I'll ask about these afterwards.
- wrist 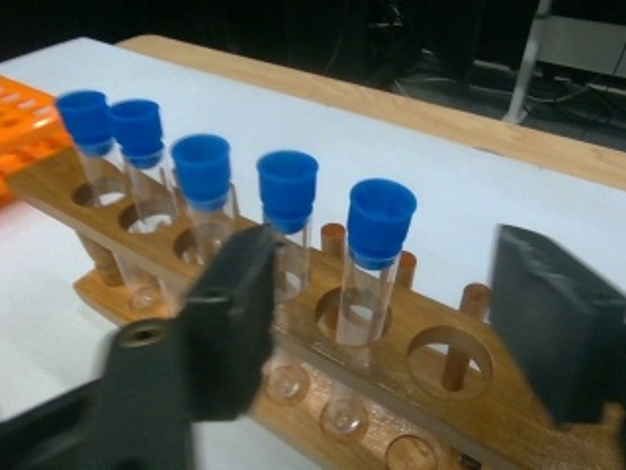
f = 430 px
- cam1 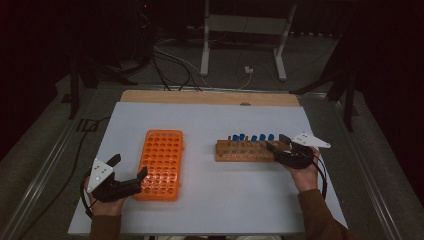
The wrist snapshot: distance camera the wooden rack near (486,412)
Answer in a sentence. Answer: The camera is 10.2 cm from the wooden rack near (486,412).
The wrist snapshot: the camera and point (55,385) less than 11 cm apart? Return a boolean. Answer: False
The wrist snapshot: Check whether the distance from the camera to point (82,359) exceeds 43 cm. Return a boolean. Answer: False
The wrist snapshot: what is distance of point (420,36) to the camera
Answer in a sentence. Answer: The depth is 197.0 cm.
